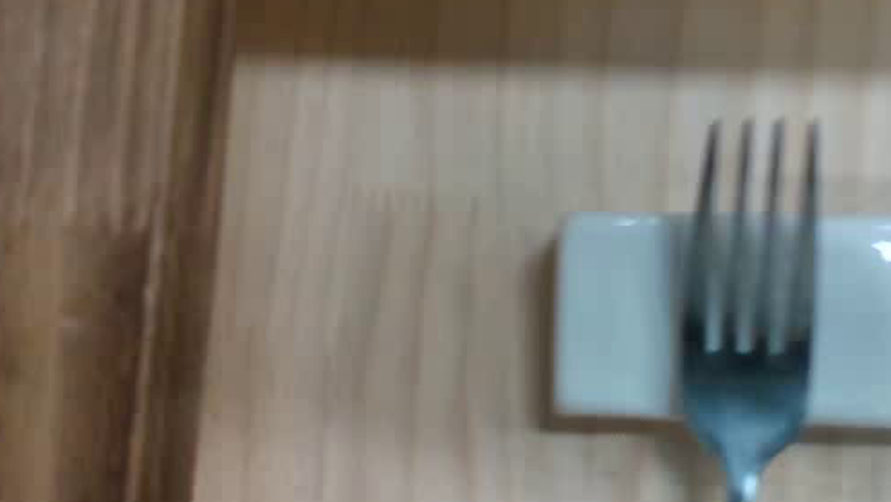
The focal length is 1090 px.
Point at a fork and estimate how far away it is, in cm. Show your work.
Pixel: (747, 311)
Endpoints: (687, 419), (802, 424)
Size in the image = √((802 - 687)² + (424 - 419)²) = 115 px
Physical size ≈ 2.4 cm
Distance from the camera = focal length × physical size / size in the image = 1090 × 2.4 / 115 = 22.7 cm
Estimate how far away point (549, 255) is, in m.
0.26
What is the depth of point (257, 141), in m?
0.27
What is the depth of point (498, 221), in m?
0.26
